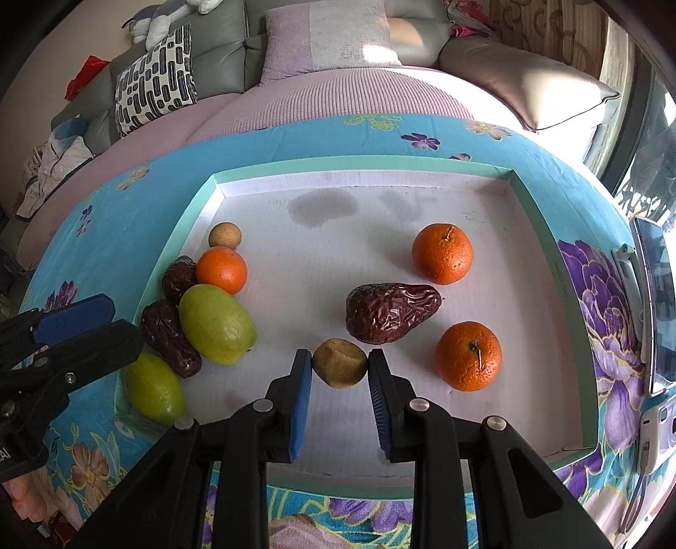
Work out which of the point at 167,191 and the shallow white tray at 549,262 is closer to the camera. It's the shallow white tray at 549,262.
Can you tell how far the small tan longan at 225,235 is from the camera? 17.5 centimetres from the camera.
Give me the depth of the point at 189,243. Its depth is about 19.6 centimetres.
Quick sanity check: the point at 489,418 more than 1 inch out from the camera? yes
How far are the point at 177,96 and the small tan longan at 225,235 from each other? The distance is about 85.9 centimetres.
